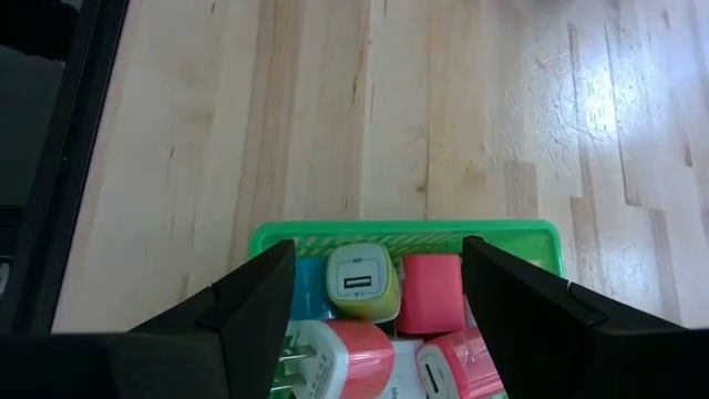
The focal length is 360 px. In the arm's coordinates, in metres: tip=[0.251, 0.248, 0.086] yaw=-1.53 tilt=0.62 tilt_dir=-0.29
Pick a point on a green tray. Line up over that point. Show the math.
Green tray: pixel (527, 237)
Spot straight below the gripper: (348, 264)
Offset right in the picture ~ 0.099 m
Offset up in the picture ~ 0.015 m
Picture right, in the arm's axes = (cos(yaw), sin(yaw)) = (cos(-1.53), sin(-1.53)) = (0.041, -0.999)
Picture up, in the arm's axes = (-sin(yaw), cos(yaw)) = (0.999, 0.041)
Move = offset right * picture right + offset up * picture up = 0.099 * (0.041, -0.999) + 0.015 * (0.999, 0.041) = (0.019, -0.098) m
Goal = tip + move = (0.251, 0.248) + (0.019, -0.098) = (0.270, 0.150) m
Distance to move = sqrt(0.019**2 + (-0.098)**2) = 0.100 m
Lined up already (within 0.02 m)? 0.100 >= 0.02, so no
